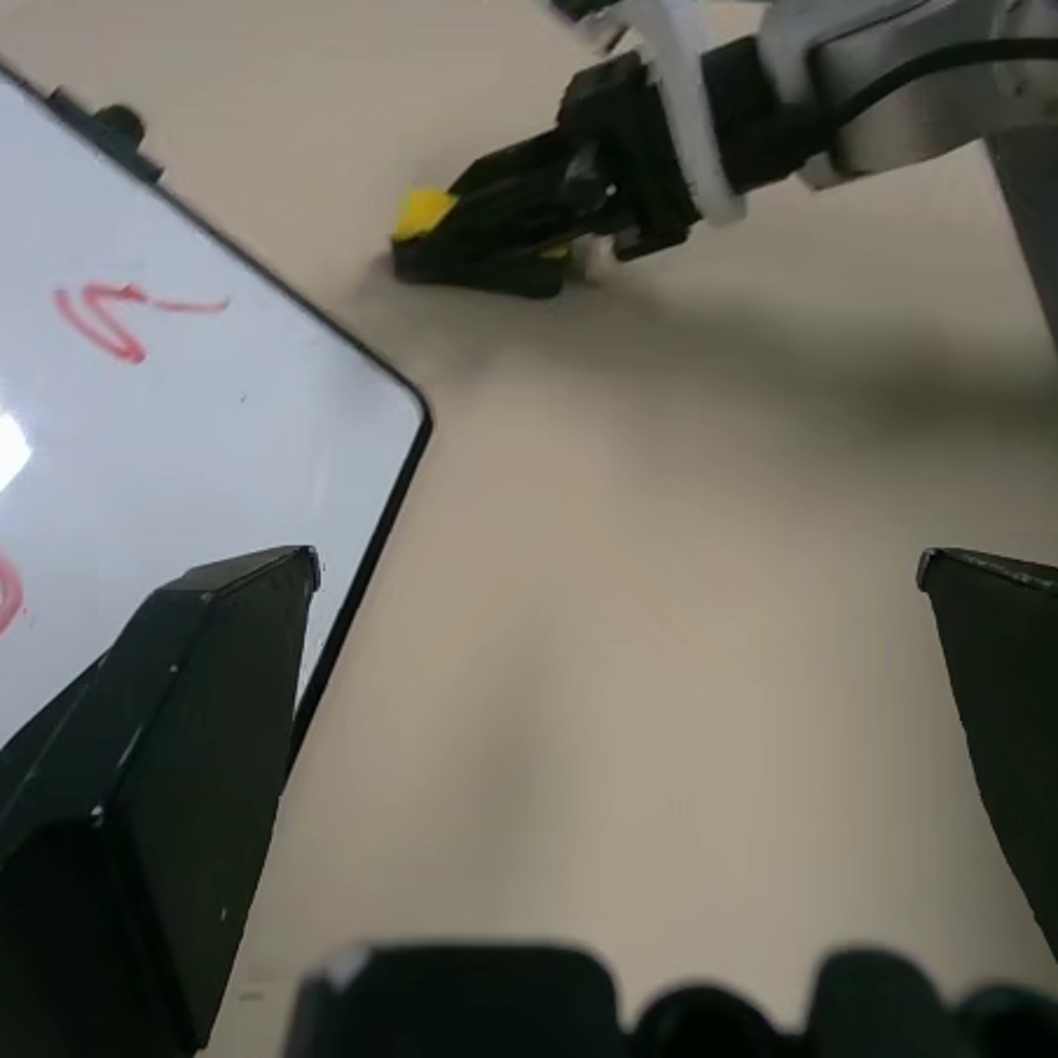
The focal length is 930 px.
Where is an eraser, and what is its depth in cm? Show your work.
Pixel: (420, 214)
Edges: (393, 239), (443, 189)
Size in pixels = √((443 - 393)² + (239 - 189)²) = 71 px
True size ≈ 2.9 cm
Distance from the camera = focal length × true size / size in pixels = 930 × 2.9 / 71 = 38.0 cm
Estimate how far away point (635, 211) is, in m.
0.333
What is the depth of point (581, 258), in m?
0.385
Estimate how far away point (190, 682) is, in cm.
6.9
